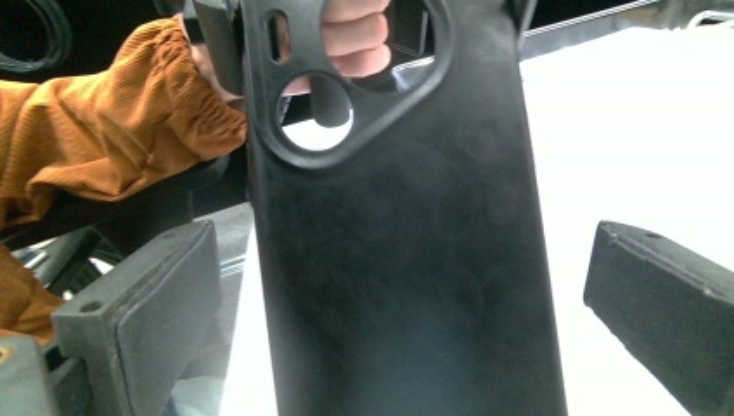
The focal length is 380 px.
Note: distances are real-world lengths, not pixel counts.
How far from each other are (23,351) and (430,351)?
0.237ft

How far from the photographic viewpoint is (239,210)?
167.6 cm

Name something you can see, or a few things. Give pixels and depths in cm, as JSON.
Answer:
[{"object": "case", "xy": [407, 260], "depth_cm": 7.7}]

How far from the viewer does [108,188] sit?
1.030 ft

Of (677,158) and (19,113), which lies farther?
(19,113)

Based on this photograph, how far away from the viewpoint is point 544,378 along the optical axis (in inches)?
3.11

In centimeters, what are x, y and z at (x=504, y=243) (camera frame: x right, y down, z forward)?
(2.9, 0.7, 7.8)

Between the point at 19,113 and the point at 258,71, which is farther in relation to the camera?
the point at 19,113

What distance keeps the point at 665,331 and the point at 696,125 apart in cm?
27.6

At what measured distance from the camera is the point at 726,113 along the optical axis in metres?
0.277

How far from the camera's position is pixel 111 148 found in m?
0.297

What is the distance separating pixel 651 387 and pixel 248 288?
0.217 m

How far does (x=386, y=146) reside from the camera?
0.246 feet

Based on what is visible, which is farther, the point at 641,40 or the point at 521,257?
the point at 641,40

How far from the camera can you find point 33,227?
0.335 meters

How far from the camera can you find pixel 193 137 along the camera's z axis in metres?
0.295

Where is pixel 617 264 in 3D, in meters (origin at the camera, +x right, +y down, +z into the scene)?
(0.064, 0.015, 0.096)

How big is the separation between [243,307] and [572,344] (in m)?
0.184
